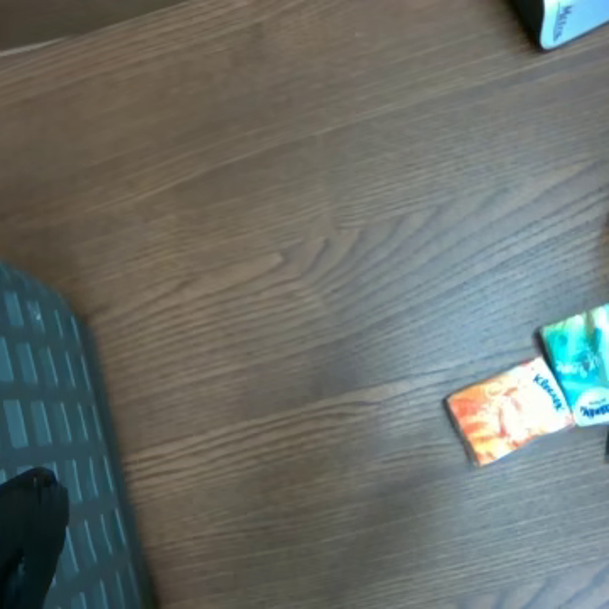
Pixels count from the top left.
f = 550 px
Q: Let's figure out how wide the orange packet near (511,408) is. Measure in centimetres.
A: around 4.8 centimetres
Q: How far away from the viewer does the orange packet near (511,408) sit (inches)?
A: around 14.7 inches
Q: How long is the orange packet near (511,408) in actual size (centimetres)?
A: around 7.2 centimetres
